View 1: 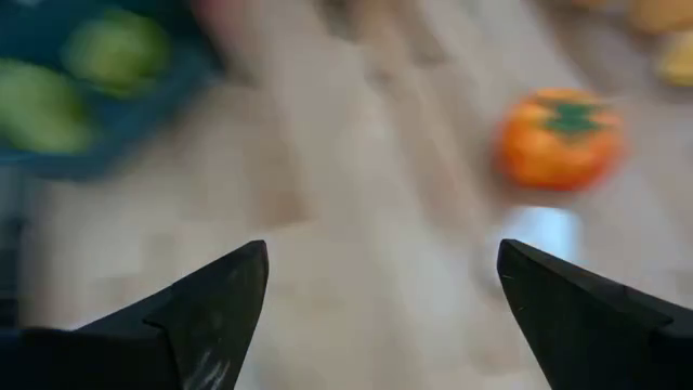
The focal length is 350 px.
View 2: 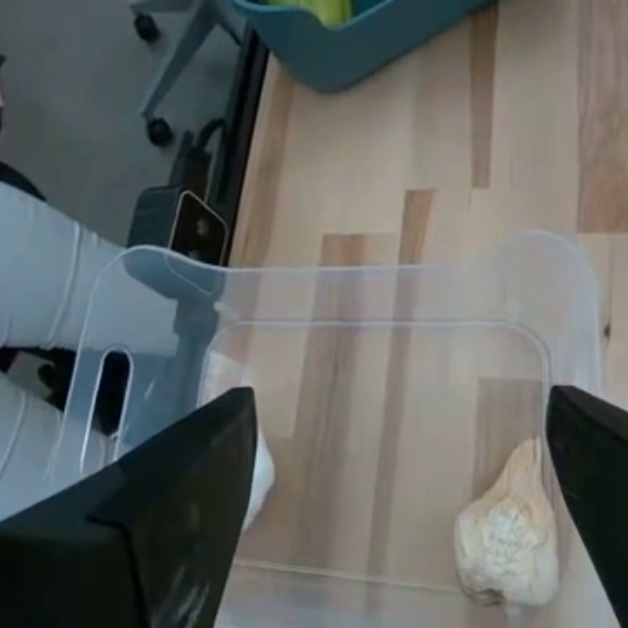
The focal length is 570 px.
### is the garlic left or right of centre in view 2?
right

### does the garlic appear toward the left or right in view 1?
right

